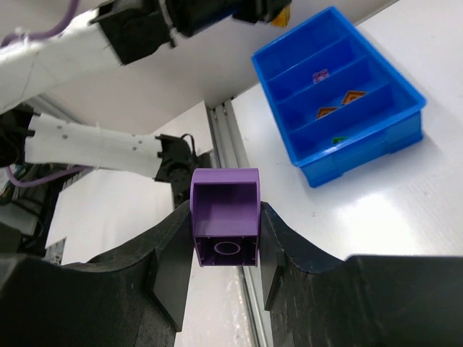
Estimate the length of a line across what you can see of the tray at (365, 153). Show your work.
True size: about 19.7 cm
Edges: (274, 119), (392, 66)
Size in the image = sqrt((392 - 274)^2 + (119 - 66)^2) = 129 px
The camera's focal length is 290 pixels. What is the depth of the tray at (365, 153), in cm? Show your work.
Distance = focal length * true size / size in the image = 290 * 19.7 / 129 = 44.3 cm
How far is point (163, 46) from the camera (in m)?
0.658
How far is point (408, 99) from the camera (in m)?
0.406
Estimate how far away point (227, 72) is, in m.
0.734
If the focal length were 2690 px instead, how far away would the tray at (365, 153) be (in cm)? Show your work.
Distance = focal length * true size / size in the image = 2690 * 19.7 / 129 = 410.8 cm
